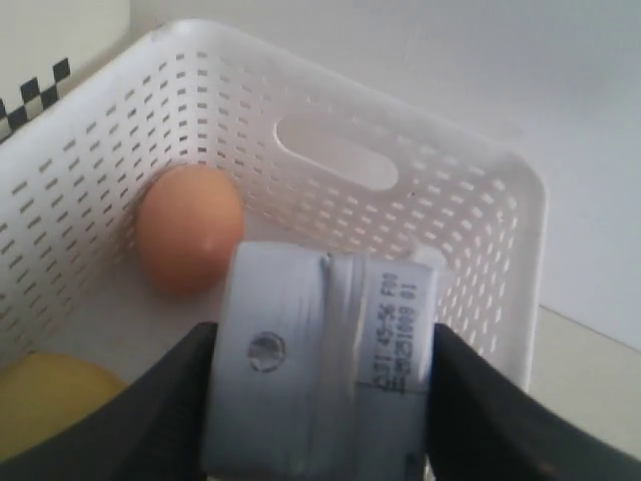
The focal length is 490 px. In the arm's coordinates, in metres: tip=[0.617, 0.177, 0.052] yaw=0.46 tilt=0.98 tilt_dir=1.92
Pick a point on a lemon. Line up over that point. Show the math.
Lemon: pixel (50, 402)
Going straight down, the gripper lands at: (324, 359)
Error right in the image ≈ -0.067 m
Error up in the image ≈ -0.006 m
Image right, in the arm's axes = (cos(yaw), sin(yaw)) = (cos(0.46), sin(0.46)) = (0.896, 0.444)
Image up, in the arm's axes = (-sin(yaw), cos(yaw)) = (-0.444, 0.896)
Move = error right × image right + error up × image up = -0.067 × (0.896, 0.444) + (-0.006) × (-0.444, 0.896) = (-0.057, -0.035) m
Goal = tip + move = (0.617, 0.177) + (-0.057, -0.035) = (0.560, 0.142) m
Length of the move = √((-0.057)² + (-0.035)²) = 0.067 m
Lined up before moving (within 0.02 m)? 0.067 ≥ 0.02, so no
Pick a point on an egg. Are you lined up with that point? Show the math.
Egg: pixel (188, 228)
Going straight down, the gripper lands at: (324, 359)
Error right in the image ≈ -0.043 m
Error up in the image ≈ 0.066 m
Image right, in the arm's axes = (cos(yaw), sin(yaw)) = (cos(0.46), sin(0.46)) = (0.896, 0.444)
Image up, in the arm's axes = (-sin(yaw), cos(yaw)) = (-0.444, 0.896)
Move = error right × image right + error up × image up = -0.043 × (0.896, 0.444) + 0.066 × (-0.444, 0.896) = (-0.068, 0.040) m
Goal = tip + move = (0.617, 0.177) + (-0.068, 0.040) = (0.549, 0.217) m
Length of the move = √((-0.068)² + 0.040²) = 0.079 m
Lined up (within 0.02 m)? 0.079 ≥ 0.02, so no
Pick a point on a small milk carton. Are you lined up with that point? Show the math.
Small milk carton: pixel (301, 402)
Going straight down, the gripper lands at: (324, 359)
Error right in the image ≈ -0.009 m
Error up in the image ≈ -0.017 m
Image right, in the arm's axes = (cos(yaw), sin(yaw)) = (cos(0.46), sin(0.46)) = (0.896, 0.444)
Image up, in the arm's axes = (-sin(yaw), cos(yaw)) = (-0.444, 0.896)
Move = error right × image right + error up × image up = -0.009 × (0.896, 0.444) + (-0.017) × (-0.444, 0.896) = (-0.001, -0.019) m
Goal = tip + move = (0.617, 0.177) + (-0.001, -0.019) = (0.616, 0.158) m
Length of the move = √((-0.001)² + (-0.019)²) = 0.019 m
Lined up (within 0.02 m)? 0.019 < 0.02, so yes
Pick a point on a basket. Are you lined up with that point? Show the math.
Basket: pixel (331, 100)
Going straight down, the gripper lands at: (324, 359)
Error right in the image ≈ 0.004 m
Error up in the image ≈ 0.100 m
Image right, in the arm's axes = (cos(yaw), sin(yaw)) = (cos(0.46), sin(0.46)) = (0.896, 0.444)
Image up, in the arm's axes = (-sin(yaw), cos(yaw)) = (-0.444, 0.896)
Move = error right × image right + error up × image up = 0.004 × (0.896, 0.444) + 0.100 × (-0.444, 0.896) = (-0.041, 0.091) m
Goal = tip + move = (0.617, 0.177) + (-0.041, 0.091) = (0.576, 0.268) m
Length of the move = √((-0.041)² + 0.091²) = 0.100 m
Lined up (within 0.02 m)? 0.100 ≥ 0.02, so no
